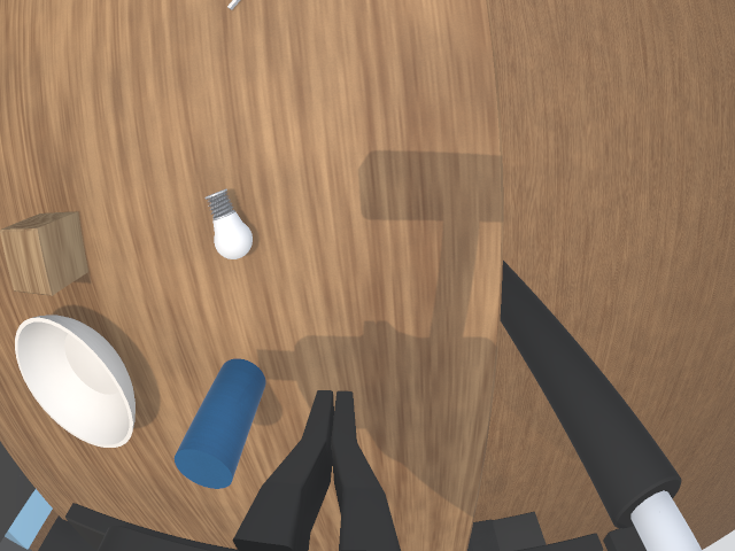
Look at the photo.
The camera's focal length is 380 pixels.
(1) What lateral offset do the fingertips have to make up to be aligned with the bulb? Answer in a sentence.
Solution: The side-to-side move that centers the gripper on the bulb is 5.5 centimetres to the left.
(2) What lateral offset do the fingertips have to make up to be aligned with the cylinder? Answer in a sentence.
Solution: The side-to-side move that centers the gripper on the cylinder is 6.0 centimetres to the left.
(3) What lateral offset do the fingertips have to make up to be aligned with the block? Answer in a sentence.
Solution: The side-to-side move that centers the gripper on the block is 16.4 centimetres to the left.
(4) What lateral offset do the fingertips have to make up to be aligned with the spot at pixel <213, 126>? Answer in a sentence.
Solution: The side-to-side move that centers the gripper on the spot at pixel <213, 126> is 6.6 centimetres to the left.
